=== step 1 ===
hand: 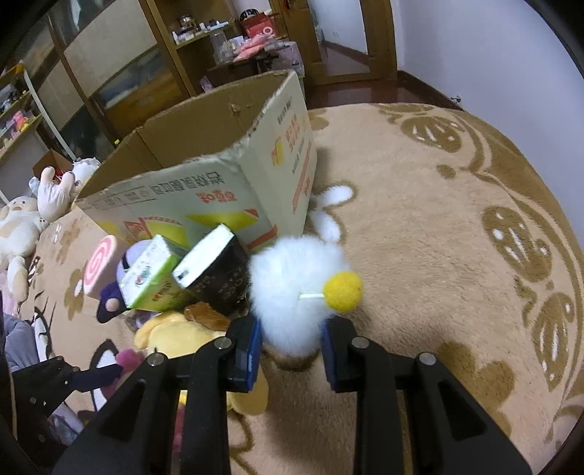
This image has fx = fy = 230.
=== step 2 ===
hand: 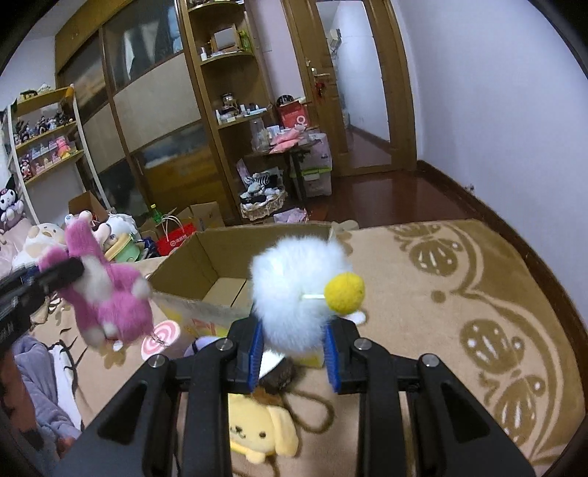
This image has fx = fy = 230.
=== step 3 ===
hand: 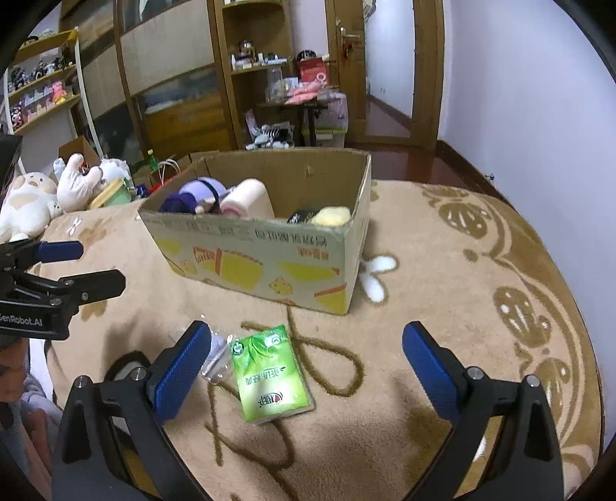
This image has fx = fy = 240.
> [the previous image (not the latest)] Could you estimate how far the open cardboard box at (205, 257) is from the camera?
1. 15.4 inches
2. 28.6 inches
1. 15.4 inches
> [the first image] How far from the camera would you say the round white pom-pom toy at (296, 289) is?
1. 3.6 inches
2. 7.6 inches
1. 3.6 inches
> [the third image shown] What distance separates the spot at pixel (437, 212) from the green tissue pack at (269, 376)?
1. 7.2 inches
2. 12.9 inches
2. 12.9 inches
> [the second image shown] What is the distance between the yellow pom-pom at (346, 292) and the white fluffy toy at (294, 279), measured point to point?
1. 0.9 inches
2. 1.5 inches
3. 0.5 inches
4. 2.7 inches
1. 0.9 inches
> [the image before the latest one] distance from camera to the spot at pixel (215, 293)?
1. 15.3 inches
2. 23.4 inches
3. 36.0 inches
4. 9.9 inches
1. 15.3 inches
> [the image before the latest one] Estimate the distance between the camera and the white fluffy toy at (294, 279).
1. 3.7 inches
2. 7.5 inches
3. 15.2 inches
1. 3.7 inches
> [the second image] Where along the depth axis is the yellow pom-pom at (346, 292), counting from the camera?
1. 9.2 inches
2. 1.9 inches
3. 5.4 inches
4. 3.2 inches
4. 3.2 inches
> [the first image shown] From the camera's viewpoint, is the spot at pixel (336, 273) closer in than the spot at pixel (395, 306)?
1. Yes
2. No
1. Yes
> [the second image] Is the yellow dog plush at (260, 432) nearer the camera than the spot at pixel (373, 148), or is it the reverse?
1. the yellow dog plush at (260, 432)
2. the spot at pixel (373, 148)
1. the yellow dog plush at (260, 432)
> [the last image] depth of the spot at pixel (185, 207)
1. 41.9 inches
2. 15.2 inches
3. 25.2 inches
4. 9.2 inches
4. 9.2 inches
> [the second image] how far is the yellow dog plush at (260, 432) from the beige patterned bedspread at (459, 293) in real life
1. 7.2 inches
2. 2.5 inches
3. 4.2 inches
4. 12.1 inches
4. 12.1 inches
